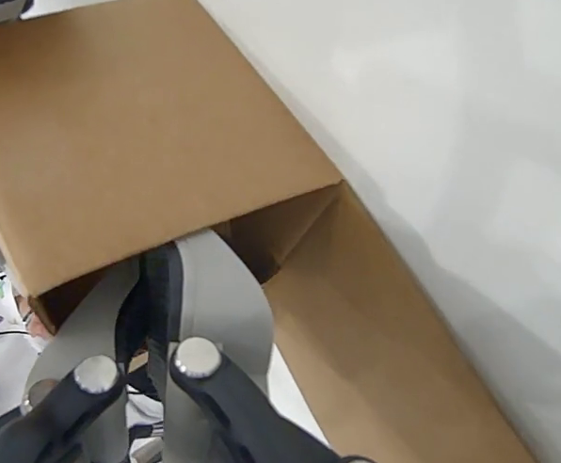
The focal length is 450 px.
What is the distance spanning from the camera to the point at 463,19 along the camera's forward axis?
7.5 cm

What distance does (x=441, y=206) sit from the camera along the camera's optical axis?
3.62 inches

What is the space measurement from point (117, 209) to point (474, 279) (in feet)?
0.239

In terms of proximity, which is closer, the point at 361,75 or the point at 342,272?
the point at 361,75

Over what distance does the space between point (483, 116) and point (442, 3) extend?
1.9 cm

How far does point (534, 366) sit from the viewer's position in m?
0.089

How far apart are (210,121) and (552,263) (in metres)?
0.077

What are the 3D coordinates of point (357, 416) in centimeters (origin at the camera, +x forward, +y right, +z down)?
(14.3, 2.3, 5.6)

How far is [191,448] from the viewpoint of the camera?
0.270 feet

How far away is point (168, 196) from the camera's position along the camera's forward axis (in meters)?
0.101

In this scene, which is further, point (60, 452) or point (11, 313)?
point (11, 313)

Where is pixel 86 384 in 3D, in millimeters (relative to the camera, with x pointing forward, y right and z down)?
(75, -35, 27)

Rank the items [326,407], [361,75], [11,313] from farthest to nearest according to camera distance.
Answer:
1. [11,313]
2. [326,407]
3. [361,75]

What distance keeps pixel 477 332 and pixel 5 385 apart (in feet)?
3.000

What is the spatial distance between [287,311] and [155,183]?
0.073m

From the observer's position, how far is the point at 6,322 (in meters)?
0.836

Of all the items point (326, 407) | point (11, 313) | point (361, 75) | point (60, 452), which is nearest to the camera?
point (60, 452)

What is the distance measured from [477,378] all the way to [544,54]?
0.211 ft

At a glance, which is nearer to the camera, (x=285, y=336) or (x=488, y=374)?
(x=488, y=374)

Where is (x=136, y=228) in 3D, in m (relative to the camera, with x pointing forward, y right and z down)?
(0.095, -0.032, -0.001)

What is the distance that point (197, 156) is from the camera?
10.9cm

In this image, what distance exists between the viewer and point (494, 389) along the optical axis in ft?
0.325

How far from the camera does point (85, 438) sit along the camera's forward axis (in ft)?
0.233
